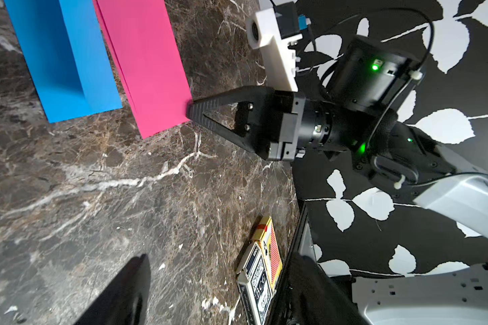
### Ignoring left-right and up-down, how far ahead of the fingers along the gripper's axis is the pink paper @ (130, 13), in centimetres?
About 16.1 centimetres

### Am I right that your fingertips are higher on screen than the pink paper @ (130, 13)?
No

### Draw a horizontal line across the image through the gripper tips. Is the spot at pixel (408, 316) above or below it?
Below

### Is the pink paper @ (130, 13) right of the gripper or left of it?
Left

